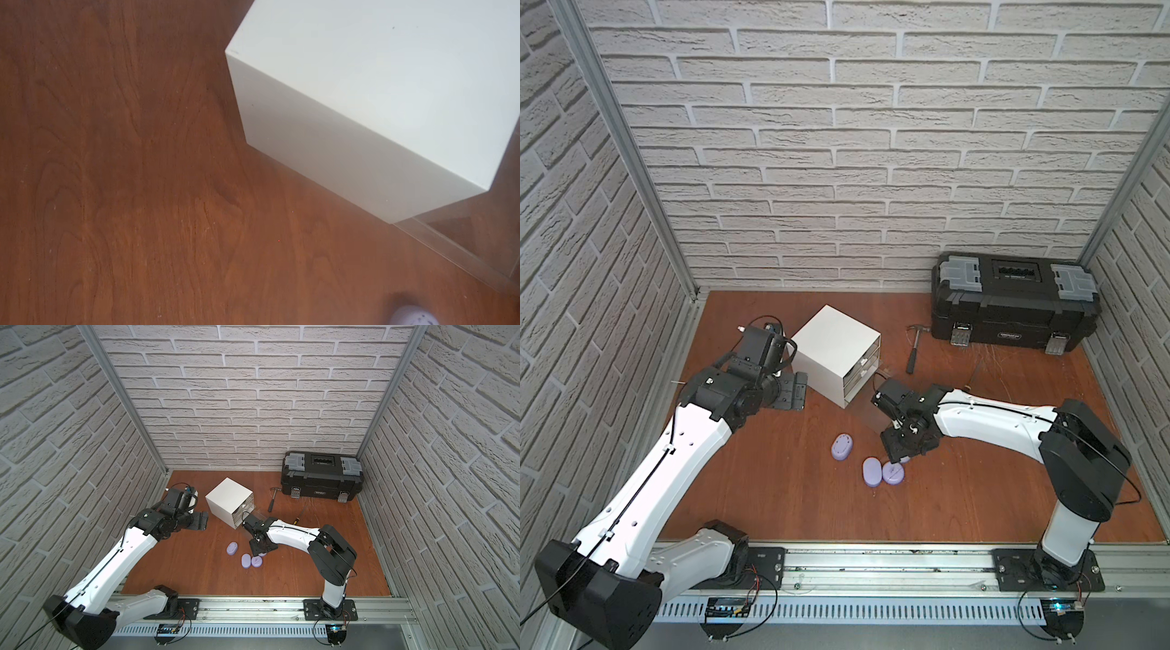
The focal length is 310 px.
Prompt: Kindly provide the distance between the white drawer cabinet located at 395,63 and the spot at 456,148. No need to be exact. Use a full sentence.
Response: The distance of the white drawer cabinet located at 395,63 from the spot at 456,148 is about 58 millimetres.

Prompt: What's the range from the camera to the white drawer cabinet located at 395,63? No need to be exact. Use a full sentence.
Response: The depth at the white drawer cabinet located at 395,63 is 185 millimetres.

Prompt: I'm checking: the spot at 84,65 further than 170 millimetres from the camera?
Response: yes

